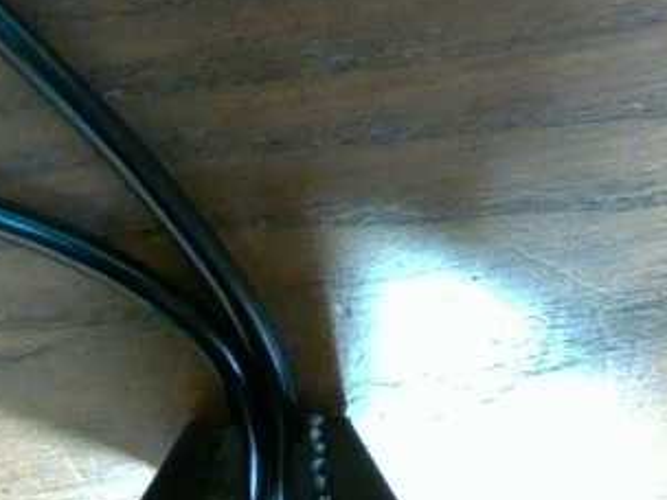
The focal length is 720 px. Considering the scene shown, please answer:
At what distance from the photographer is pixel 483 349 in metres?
0.090

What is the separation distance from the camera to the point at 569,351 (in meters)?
0.092

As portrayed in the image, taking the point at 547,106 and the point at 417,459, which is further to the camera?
the point at 417,459

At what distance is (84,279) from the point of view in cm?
8.1

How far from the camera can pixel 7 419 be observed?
3.51 inches

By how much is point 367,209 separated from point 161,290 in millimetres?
25

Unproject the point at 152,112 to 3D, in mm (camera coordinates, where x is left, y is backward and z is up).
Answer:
(19, -73, 14)

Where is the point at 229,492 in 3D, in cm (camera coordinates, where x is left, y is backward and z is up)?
(1.2, -8.0, -2.7)

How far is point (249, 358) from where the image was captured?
0.086 m

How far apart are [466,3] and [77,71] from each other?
0.130 feet

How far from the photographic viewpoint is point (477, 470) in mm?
99

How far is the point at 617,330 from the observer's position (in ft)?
0.298

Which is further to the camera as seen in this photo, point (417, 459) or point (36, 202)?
point (417, 459)

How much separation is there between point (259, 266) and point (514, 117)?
0.032 metres

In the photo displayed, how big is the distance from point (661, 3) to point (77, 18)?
58 millimetres

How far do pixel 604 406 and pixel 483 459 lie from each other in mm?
17

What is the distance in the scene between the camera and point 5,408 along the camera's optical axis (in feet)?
0.290

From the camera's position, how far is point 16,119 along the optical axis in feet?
0.235

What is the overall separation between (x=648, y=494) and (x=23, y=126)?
0.311ft

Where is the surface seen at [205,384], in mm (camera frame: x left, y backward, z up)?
(16, -89, -17)
